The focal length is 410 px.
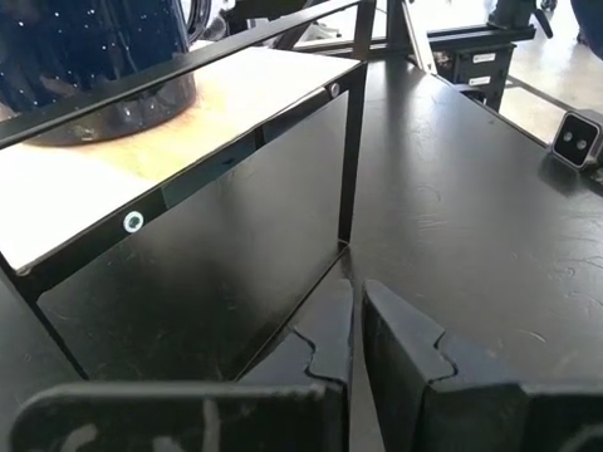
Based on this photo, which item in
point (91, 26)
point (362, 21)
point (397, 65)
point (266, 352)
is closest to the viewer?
point (91, 26)

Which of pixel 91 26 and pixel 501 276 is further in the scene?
pixel 501 276

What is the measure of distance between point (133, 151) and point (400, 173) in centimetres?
31.0

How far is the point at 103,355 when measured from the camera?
0.905ft

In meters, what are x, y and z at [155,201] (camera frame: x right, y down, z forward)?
(-0.051, -0.009, 0.144)

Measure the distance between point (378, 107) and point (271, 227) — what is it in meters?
0.295

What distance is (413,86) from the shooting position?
627 mm

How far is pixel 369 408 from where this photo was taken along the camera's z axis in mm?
230

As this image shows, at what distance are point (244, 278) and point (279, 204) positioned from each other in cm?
10.2

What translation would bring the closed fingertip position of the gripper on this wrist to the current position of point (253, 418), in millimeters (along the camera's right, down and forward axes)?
(-19, -3, -73)

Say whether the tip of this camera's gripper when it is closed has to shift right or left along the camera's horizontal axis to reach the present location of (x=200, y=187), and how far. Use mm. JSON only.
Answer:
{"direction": "left", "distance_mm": 54}

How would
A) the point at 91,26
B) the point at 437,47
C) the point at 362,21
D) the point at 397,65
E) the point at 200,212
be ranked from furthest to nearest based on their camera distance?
1. the point at 437,47
2. the point at 397,65
3. the point at 200,212
4. the point at 362,21
5. the point at 91,26

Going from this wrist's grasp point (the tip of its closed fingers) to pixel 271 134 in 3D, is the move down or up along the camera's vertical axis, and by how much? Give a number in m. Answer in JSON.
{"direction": "up", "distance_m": 0.062}

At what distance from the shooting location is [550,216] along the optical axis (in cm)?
34.7

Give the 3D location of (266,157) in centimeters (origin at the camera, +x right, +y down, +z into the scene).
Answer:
(-4.0, -8.0, 48.0)

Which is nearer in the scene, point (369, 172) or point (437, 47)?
point (369, 172)

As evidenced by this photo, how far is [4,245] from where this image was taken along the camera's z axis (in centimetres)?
12.2

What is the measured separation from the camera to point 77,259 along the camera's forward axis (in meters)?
0.126

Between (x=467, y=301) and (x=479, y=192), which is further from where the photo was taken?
(x=479, y=192)

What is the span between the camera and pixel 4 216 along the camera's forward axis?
0.442ft

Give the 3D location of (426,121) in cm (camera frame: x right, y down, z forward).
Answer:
(16.2, -13.6, 52.0)

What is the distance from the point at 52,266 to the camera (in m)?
0.120

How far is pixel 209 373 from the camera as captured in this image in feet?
0.847

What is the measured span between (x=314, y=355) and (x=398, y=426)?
2.4 cm

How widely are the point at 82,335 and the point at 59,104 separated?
0.227 metres

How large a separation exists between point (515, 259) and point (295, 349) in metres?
0.297

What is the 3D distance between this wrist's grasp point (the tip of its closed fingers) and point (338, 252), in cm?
22.8
